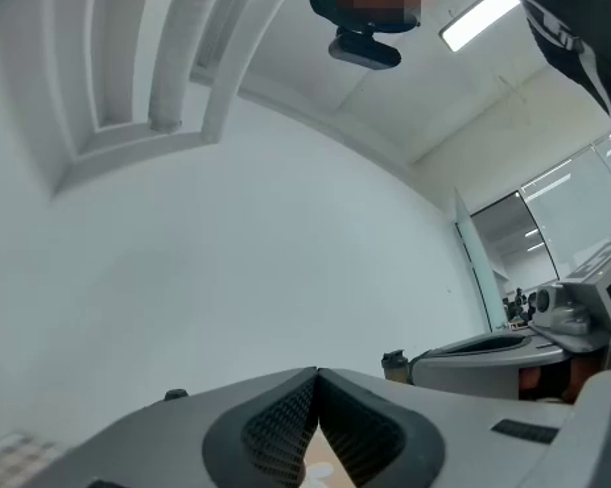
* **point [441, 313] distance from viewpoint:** 1.2 meters.
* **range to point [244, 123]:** 1.0 meters.
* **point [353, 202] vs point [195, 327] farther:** Point [353, 202].
